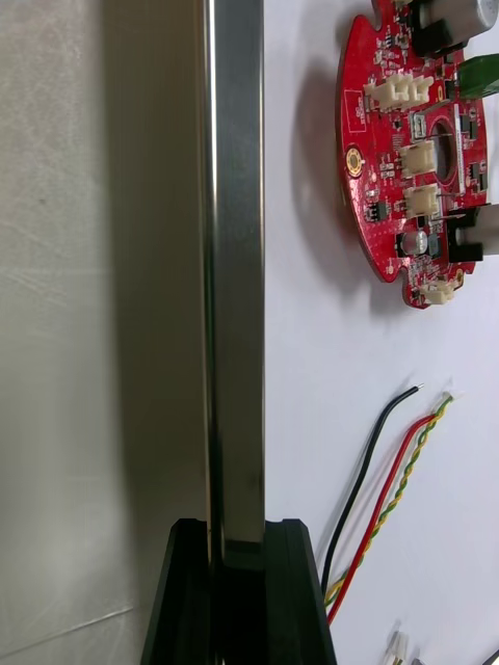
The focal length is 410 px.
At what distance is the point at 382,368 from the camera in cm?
15.6

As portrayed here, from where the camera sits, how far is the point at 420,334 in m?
0.164

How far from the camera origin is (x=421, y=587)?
189 mm

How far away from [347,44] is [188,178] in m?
0.069

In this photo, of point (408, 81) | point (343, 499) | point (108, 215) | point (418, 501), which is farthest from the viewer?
point (418, 501)

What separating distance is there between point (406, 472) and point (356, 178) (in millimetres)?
122

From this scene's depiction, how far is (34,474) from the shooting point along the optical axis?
0.323ft

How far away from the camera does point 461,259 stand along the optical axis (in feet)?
0.501

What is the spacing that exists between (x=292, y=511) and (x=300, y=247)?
0.090m

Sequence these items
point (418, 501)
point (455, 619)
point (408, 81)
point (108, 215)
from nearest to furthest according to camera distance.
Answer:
1. point (108, 215)
2. point (408, 81)
3. point (418, 501)
4. point (455, 619)

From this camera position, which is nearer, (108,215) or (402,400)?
(108,215)

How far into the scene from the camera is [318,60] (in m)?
0.122

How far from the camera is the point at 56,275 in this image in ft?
0.313

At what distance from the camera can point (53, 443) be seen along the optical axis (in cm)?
10.0

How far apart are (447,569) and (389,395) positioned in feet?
0.357

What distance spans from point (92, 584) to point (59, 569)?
11 millimetres

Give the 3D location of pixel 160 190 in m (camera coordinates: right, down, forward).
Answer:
(-0.020, -0.036, 0.104)

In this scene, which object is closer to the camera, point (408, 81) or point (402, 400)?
point (408, 81)

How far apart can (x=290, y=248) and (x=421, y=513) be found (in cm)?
13.6

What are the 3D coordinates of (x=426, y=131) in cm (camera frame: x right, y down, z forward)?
(6.6, -7.2, 14.5)

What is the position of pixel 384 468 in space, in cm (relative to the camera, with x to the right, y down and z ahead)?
(5.8, 5.5, 16.5)

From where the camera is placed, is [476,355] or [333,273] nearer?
[333,273]

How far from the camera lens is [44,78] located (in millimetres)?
89
